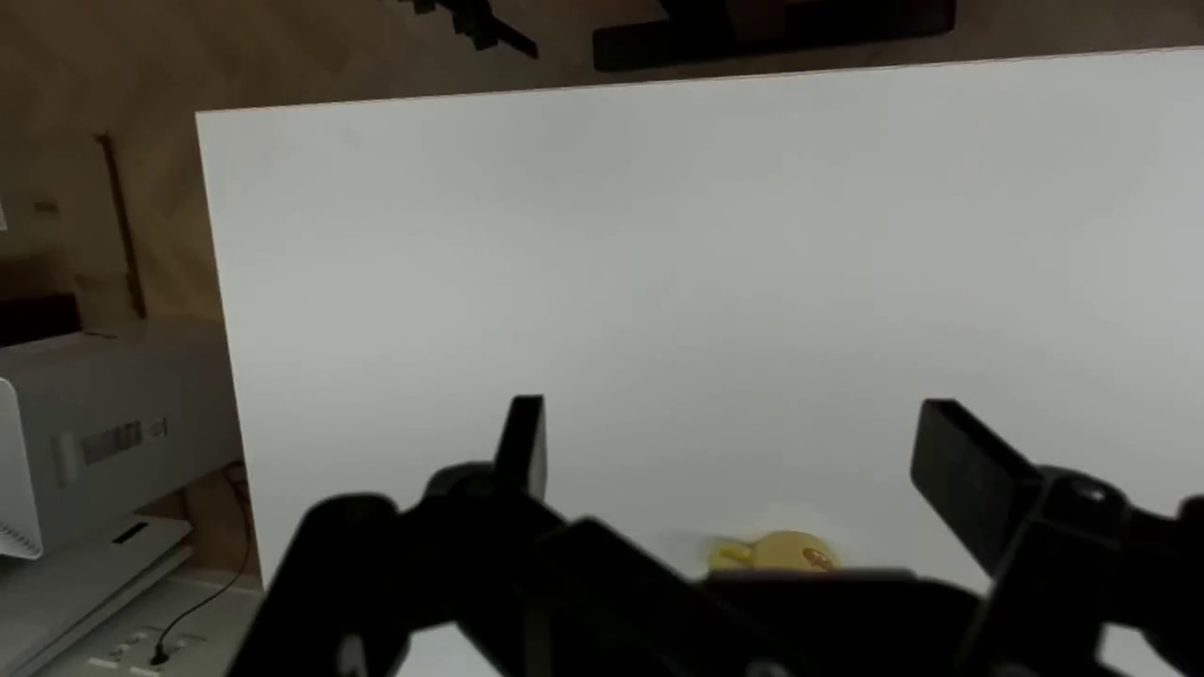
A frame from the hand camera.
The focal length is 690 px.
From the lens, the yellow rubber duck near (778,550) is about 0.594 meters away.
